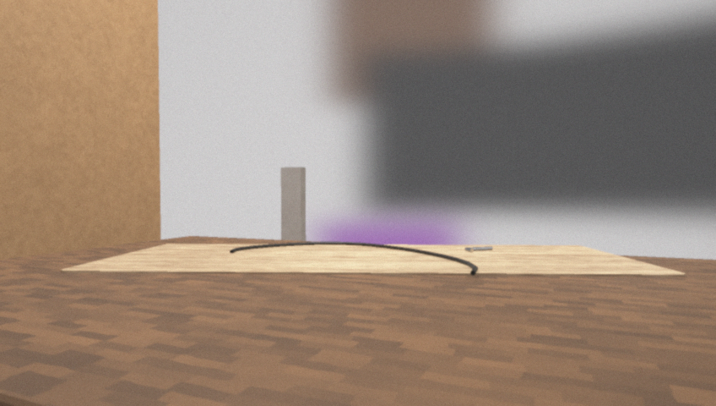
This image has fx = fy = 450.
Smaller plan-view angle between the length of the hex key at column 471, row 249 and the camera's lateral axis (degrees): 14 deg
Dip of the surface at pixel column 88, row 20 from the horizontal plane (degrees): 90 deg
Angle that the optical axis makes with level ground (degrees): 1 deg
